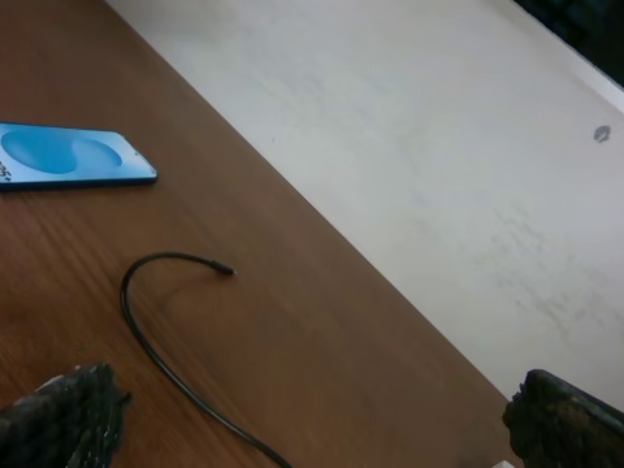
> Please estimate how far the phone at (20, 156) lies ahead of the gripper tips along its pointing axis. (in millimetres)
I'd say 254 mm.
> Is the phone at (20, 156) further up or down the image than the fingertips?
The phone at (20, 156) is further up in the image.
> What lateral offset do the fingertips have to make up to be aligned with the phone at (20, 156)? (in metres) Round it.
Looks like 0.24 m left.
